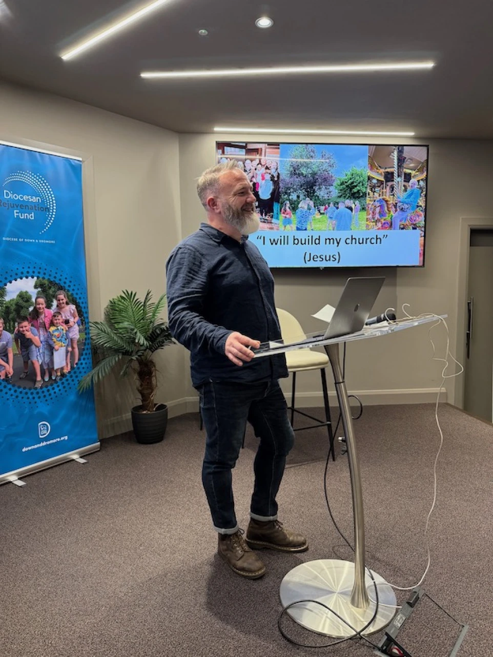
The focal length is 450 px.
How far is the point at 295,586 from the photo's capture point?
5.58ft

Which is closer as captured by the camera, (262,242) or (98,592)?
(98,592)

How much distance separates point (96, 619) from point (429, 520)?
157 centimetres

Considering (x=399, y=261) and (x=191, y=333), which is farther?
(x=399, y=261)

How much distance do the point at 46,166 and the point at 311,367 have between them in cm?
219

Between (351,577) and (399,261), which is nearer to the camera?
(351,577)

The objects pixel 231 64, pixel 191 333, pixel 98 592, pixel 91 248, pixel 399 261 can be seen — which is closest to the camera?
pixel 191 333

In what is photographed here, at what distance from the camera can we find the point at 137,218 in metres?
3.79

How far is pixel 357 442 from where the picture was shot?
3324 mm

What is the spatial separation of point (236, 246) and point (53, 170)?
1.92 meters

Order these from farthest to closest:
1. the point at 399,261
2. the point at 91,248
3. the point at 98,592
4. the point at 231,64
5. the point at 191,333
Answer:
the point at 399,261, the point at 91,248, the point at 231,64, the point at 98,592, the point at 191,333

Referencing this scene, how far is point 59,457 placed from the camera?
3.03 m

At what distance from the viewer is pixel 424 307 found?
14.5ft

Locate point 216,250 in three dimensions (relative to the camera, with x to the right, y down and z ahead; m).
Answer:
(-0.11, -0.29, 1.66)

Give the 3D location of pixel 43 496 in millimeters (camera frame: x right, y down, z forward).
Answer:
(-1162, 965, 2576)

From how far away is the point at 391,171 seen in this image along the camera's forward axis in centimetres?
400

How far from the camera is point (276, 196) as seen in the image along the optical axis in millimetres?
3928

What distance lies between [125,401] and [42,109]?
2.26 m

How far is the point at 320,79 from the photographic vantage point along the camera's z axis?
2.93m

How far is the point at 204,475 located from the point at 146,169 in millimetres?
2909

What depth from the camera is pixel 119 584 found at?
1.77 metres

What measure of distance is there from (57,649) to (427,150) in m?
4.29

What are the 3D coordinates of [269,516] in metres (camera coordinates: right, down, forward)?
(0.10, 0.82, 1.95)
